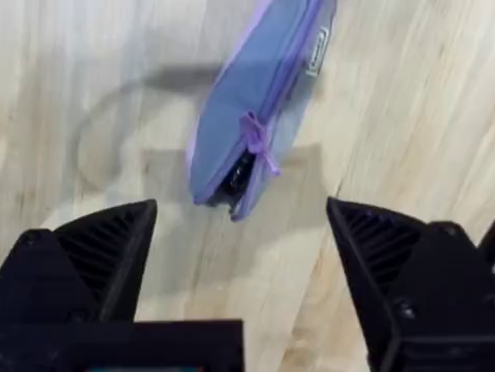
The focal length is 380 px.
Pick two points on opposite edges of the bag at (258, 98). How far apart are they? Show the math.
Real size ≈ 8.2 cm
Edge pixels: (217, 81), (301, 117)
Size in the image = sqrt((301 - 217)^2 + (117 - 81)^2) = 91 px
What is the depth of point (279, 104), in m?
0.294
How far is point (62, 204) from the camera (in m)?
0.409
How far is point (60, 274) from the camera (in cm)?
12.6
